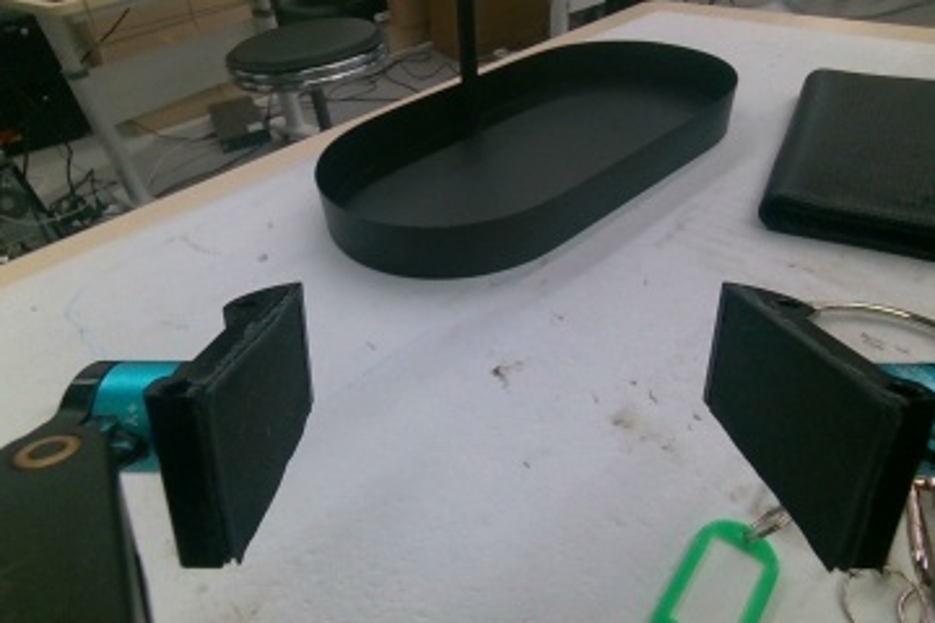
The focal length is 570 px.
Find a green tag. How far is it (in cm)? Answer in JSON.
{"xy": [723, 580], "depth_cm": 15.6}
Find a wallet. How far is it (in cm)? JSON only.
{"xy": [892, 167], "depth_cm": 28.2}
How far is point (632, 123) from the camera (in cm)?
38.8
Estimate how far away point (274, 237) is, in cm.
32.0
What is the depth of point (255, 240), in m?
0.32
